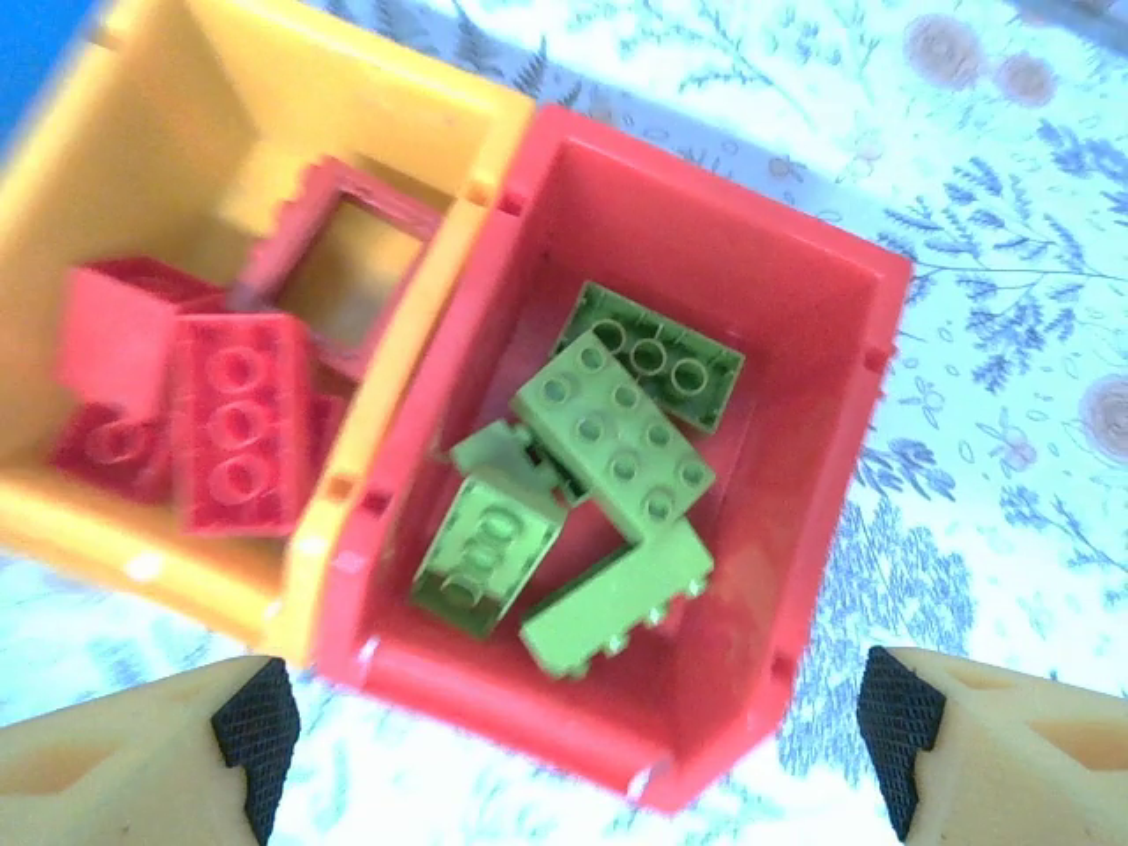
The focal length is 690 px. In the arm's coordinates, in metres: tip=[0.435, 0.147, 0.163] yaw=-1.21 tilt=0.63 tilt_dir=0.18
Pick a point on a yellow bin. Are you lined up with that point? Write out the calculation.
Yellow bin: at (406, 89)
Where the gripper would land if lowered straight down: (521, 608)
Error right in the image: about -0.035 m
Error up in the image: about 0.150 m
Image right, in the arm's axes = (cos(yaw), sin(yaw)) = (cos(-1.21), sin(-1.21)) = (0.353, -0.936)
Image up, in the arm's axes = (-sin(yaw), cos(yaw)) = (0.936, 0.353)
Move = error right * image right + error up * image up = -0.035 * (0.353, -0.936) + 0.150 * (0.936, 0.353) = (0.128, 0.086) m
Target = tip + move = (0.435, 0.147) + (0.128, 0.086) = (0.563, 0.233) m
Distance to move = sqrt(0.128^2 + 0.086^2) = 0.154 m
Lined up (within 0.02 m)? 0.154 >= 0.02, so no
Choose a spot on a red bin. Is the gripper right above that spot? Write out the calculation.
Red bin: at (705, 230)
Where the gripper would land if lowered straight down: (521, 608)
Error right in the image: about 0.055 m
Error up in the image: about 0.113 m
Image right, in the arm's axes = (cos(yaw), sin(yaw)) = (cos(-1.21), sin(-1.21)) = (0.353, -0.936)
Image up, in the arm's axes = (-sin(yaw), cos(yaw)) = (0.936, 0.353)
Move = error right * image right + error up * image up = 0.055 * (0.353, -0.936) + 0.113 * (0.936, 0.353) = (0.125, -0.012) m
Target = tip + move = (0.435, 0.147) + (0.125, -0.012) = (0.560, 0.135) m
Distance to move = sqrt(0.125^2 + (-0.012)^2) = 0.126 m
Lined up (within 0.02 m)? 0.126 >= 0.02, so no
